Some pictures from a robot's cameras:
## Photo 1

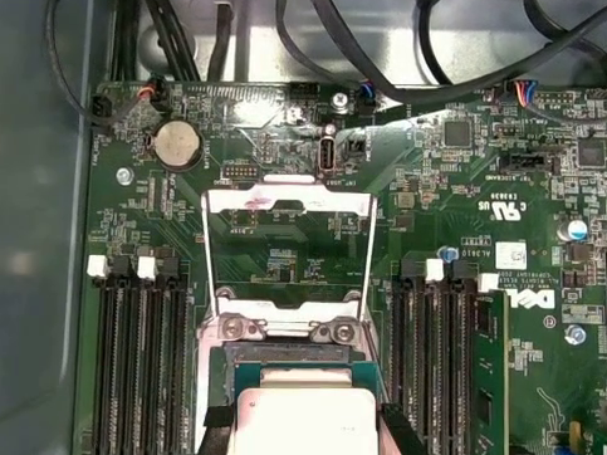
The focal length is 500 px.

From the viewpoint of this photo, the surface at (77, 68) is 0.207 meters away.
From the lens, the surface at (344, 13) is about 0.240 meters away.
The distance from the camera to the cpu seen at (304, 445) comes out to 0.149 meters.
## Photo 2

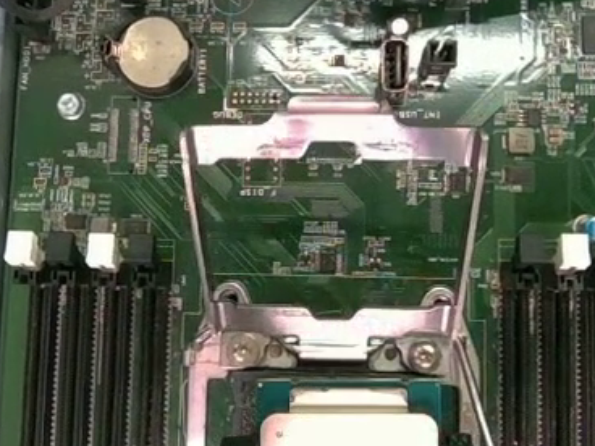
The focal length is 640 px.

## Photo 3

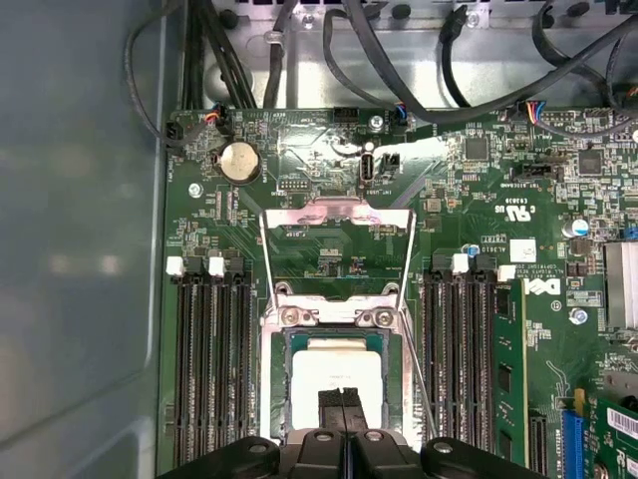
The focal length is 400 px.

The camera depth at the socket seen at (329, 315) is 0.194 meters.
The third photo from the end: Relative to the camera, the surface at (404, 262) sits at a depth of 0.209 meters.
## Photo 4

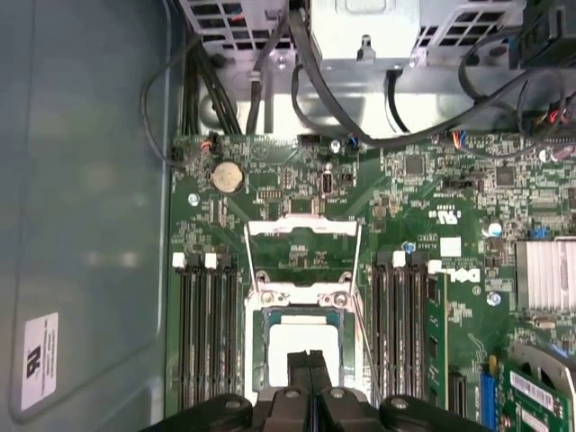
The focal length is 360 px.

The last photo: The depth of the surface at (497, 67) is 0.249 meters.
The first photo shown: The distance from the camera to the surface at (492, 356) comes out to 0.191 meters.
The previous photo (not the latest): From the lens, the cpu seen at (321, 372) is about 0.190 meters away.
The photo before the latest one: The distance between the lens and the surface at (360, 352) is 0.190 meters.
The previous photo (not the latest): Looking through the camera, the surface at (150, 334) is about 0.195 meters away.
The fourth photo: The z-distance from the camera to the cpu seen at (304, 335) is 0.222 meters.
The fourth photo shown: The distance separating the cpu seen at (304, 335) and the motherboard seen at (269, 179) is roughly 0.102 meters.
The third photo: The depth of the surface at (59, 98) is 0.133 meters.
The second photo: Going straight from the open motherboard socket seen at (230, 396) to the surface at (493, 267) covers 0.077 meters.
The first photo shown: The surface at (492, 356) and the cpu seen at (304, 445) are 0.084 meters apart.
